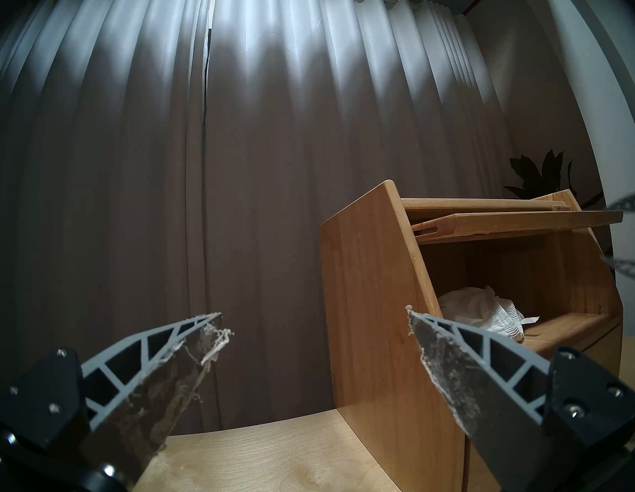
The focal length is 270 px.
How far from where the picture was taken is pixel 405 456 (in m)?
0.28

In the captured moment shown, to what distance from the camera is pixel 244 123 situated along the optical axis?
3.776 ft

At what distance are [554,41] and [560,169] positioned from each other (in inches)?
33.17

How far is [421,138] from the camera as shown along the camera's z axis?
4.718 ft

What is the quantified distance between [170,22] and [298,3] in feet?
2.45

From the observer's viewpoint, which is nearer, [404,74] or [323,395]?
[323,395]

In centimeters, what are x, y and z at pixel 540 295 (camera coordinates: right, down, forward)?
(44.6, 10.0, 47.3)

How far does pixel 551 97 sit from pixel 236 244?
199.7cm

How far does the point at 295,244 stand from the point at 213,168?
0.46 m

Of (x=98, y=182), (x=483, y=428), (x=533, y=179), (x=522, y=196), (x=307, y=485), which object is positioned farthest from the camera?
(x=522, y=196)

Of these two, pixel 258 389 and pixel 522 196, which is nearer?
pixel 258 389

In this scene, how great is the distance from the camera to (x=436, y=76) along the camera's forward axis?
5.124ft

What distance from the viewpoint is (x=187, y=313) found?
960 mm

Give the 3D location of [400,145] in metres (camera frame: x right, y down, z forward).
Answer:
(0.439, -0.536, 1.373)

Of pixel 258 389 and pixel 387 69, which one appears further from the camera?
pixel 387 69

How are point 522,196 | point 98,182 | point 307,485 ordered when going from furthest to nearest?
1. point 522,196
2. point 98,182
3. point 307,485

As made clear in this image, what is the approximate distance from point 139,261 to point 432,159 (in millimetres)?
1466

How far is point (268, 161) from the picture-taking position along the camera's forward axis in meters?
1.16

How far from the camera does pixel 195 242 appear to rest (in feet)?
3.29

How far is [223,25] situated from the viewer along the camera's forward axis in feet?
3.86

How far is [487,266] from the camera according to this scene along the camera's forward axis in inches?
23.87

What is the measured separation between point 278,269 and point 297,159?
1.650ft

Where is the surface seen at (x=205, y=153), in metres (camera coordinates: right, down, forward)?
(-0.466, -0.384, 1.074)
